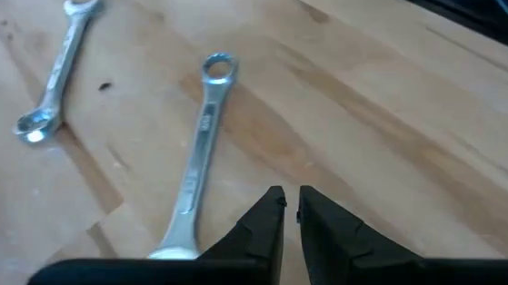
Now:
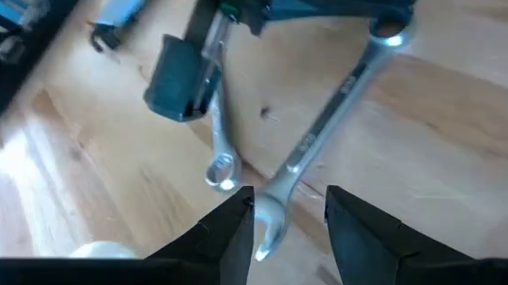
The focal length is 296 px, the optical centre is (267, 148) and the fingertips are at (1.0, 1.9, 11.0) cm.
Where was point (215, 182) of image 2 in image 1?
[22, 132]
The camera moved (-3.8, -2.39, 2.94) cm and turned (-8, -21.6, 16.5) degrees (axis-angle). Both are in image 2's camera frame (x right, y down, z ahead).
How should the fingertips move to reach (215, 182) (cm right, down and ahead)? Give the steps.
In image 1: (22, 132)
Lens distortion: small
Without the rotation = (22, 132) rotated by (8, 21.6, -16.5) degrees = (168, 141)
Shift in x = 168 − 215 = -47 px
Pixels from centre = 168 − 267 = -99 px
Depth = (focal length × move right − pixels from centre × move ahead) ÷ shift = (296 × (-3.8) − (-99) × 2.94) ÷ (-47) = (-1124.8 − (-291.06)) ÷ (-47) = -833.74 ÷ (-47) = 17.7 cm
Right of the camera = (x − centre x) × depth ÷ focal length = (215 − 267) × 17.7 ÷ 296 = -3.1 cm
Down from the camera = (y − centre y) × depth ÷ focal length = (182 − 148) × 17.7 ÷ 296 = 2.0 cm
Offset = (right, down, depth) − fingertips = (-3.1, 2.0, 17.7) − (1.0, 1.9, 11.0) = (-4.1, 0.1, 6.7) cm
Would the fingertips close on that exact spot? no
